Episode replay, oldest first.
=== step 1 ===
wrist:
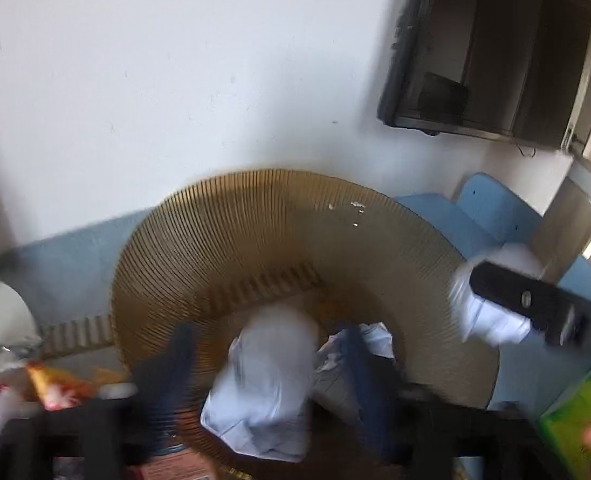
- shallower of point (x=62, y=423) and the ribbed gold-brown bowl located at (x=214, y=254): Point (x=62, y=423).
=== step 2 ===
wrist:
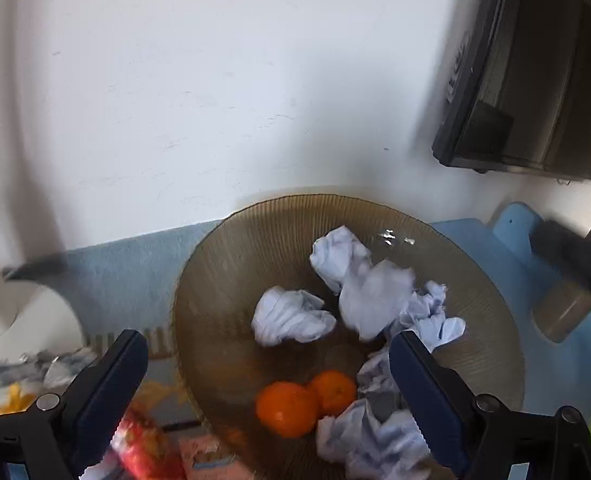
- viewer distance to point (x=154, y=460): 14cm.
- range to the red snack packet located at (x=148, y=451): 14cm.
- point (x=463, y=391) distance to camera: 7cm.
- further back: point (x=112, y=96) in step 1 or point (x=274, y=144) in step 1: Point (x=274, y=144) in step 1.
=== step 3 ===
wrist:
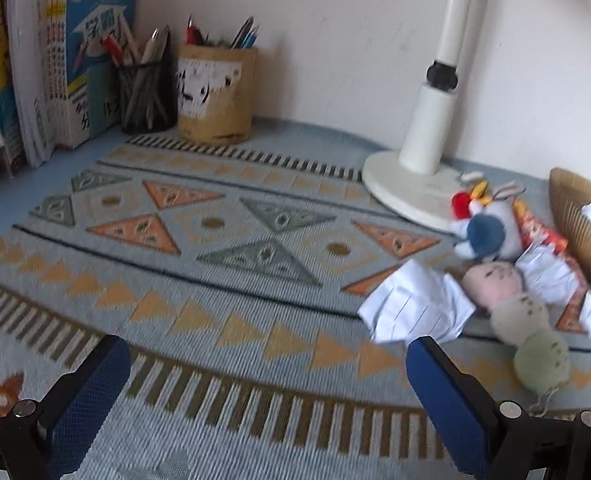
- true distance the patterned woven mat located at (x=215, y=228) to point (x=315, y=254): 8cm.
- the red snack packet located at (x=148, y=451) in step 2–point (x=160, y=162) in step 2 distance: 21cm.
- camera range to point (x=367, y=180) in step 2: 35cm.
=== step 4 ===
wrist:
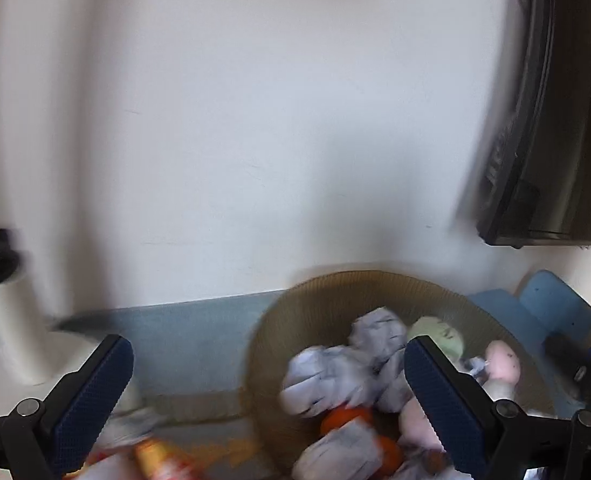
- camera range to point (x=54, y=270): 23cm.
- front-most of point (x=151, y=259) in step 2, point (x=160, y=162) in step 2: Point (x=160, y=162) in step 2.
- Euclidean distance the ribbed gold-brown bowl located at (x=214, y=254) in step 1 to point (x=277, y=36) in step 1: 19cm.
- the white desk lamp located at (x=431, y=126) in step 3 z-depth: 33cm.
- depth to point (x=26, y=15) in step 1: 12cm.
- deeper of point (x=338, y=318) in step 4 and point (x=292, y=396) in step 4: Point (x=338, y=318) in step 4.
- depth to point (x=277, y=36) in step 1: 24cm.
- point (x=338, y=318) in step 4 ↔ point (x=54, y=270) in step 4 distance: 26cm.
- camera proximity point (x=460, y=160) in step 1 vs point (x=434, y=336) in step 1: Point (x=434, y=336) in step 1.
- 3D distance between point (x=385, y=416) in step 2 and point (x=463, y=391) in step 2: 12cm.
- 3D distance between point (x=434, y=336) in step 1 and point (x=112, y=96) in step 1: 31cm.
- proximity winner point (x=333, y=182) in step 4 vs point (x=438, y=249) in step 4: Point (x=333, y=182) in step 4.
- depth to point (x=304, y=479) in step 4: 16cm.
